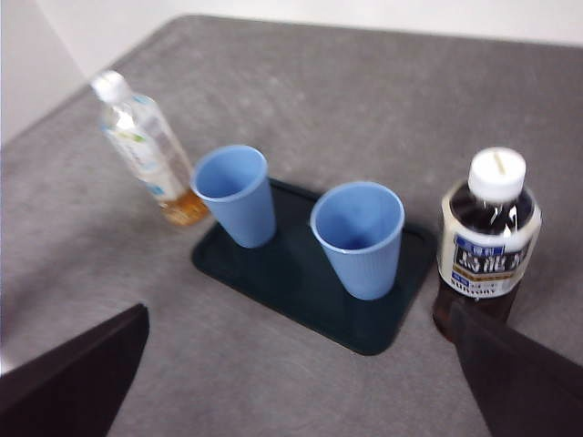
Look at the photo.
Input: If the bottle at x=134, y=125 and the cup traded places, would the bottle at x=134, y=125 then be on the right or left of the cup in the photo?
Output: Right.
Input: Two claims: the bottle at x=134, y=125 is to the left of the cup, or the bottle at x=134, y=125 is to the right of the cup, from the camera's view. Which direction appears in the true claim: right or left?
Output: Left.
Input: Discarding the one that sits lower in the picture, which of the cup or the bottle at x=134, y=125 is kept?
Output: The bottle.
